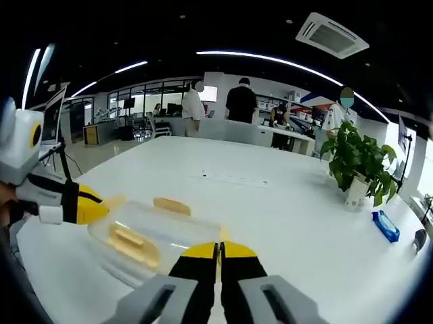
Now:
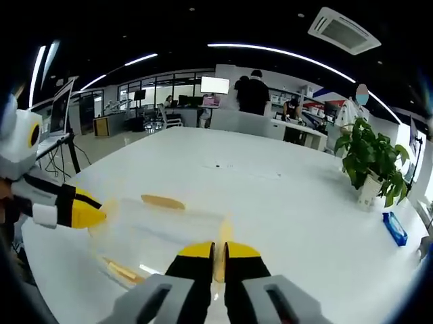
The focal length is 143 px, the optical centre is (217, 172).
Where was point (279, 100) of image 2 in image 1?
[266, 107]
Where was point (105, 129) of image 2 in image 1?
[95, 138]
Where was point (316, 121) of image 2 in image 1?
[304, 126]
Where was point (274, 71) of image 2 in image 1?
[261, 77]
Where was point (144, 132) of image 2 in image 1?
[133, 141]
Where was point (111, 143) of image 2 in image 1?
[101, 152]
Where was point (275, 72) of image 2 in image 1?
[263, 79]
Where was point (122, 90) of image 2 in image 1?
[112, 97]
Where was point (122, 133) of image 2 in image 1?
[112, 142]
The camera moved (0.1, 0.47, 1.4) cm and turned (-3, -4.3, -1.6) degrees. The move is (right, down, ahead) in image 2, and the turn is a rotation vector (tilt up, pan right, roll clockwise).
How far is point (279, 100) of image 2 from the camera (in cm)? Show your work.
Match in image 1: (266, 107)
Lens distortion: too large to triangulate
Depth by eye: about 353.4 cm
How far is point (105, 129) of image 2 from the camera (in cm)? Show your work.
Match in image 1: (95, 138)
Lens distortion: too large to triangulate
Depth by eye: about 316.4 cm
